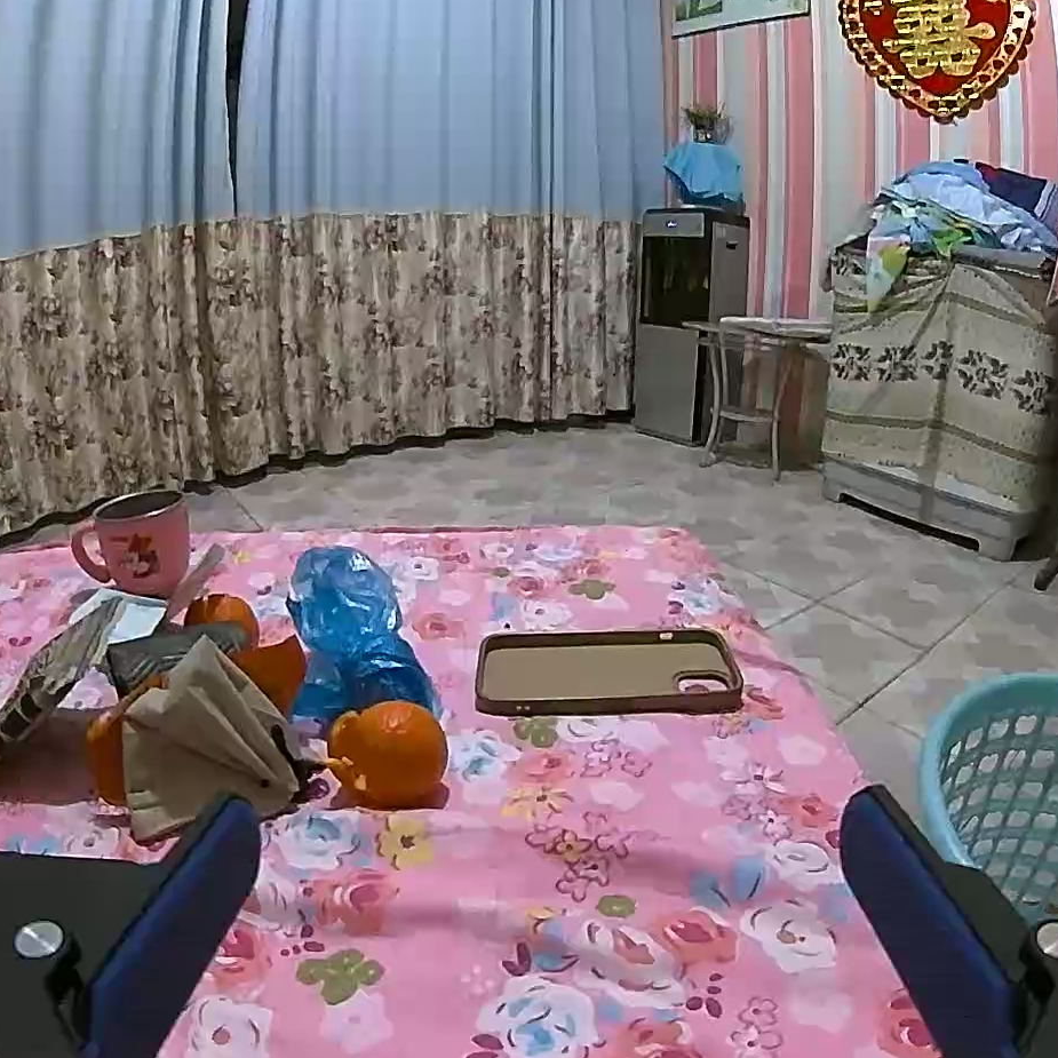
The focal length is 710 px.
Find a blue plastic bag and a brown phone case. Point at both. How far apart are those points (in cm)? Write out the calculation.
Blue plastic bag: pixel (356, 636), depth ≈ 36.0 cm
Brown phone case: pixel (610, 673), depth ≈ 40.7 cm
Difference in the image plane ≈ 13.9 cm
Depth difference = 40.7 − 36.0 = 4.7 cm
Distance = √(difference in the image plane² + depth difference²) = √(13.9² + 4.7²) = 14.7 cm
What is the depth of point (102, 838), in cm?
25.6
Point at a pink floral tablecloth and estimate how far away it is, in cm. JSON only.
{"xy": [545, 1036], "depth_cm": 19.7}
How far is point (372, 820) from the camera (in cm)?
27.7
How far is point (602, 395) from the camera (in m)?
3.146
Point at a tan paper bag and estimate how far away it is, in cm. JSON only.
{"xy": [207, 739], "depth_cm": 27.4}
